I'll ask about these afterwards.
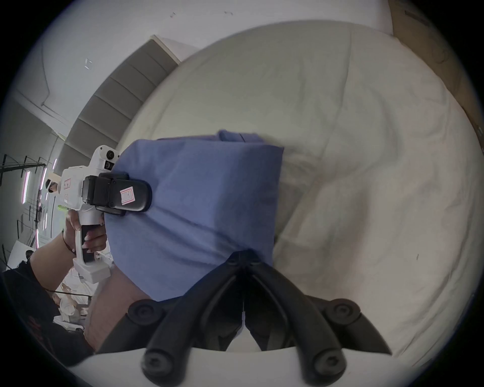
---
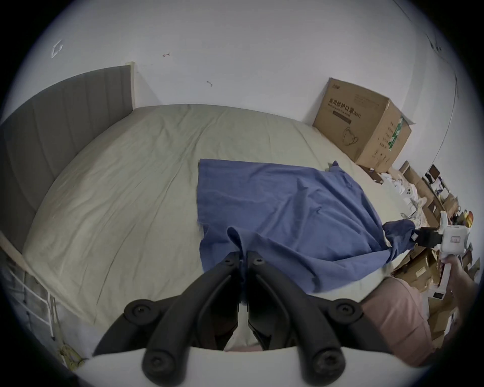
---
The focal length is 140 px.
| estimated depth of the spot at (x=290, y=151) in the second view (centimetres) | 54.3 |
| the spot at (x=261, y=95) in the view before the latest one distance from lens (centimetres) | 16.9 |
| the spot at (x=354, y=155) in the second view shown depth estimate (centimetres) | 71.5 |
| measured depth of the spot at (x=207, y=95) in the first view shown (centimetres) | 23.9 |
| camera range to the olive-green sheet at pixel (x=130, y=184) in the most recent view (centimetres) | 28.0 |
